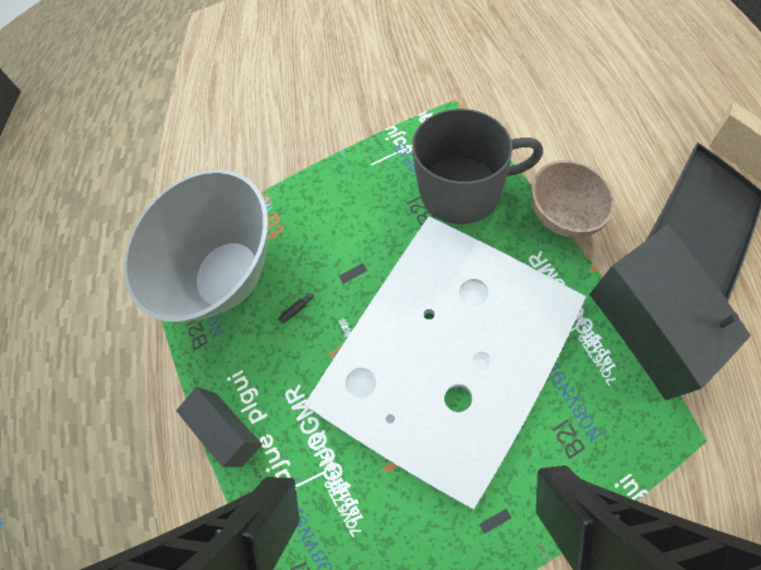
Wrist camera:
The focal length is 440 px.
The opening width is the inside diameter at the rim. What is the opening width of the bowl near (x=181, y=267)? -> about 14.4cm
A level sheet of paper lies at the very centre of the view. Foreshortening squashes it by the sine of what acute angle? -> about 66°
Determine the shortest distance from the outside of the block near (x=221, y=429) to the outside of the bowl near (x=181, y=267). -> about 5.7cm
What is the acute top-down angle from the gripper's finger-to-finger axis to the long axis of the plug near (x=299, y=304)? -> about 38°
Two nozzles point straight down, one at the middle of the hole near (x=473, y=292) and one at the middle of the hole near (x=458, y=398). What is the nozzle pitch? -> about 9.5cm
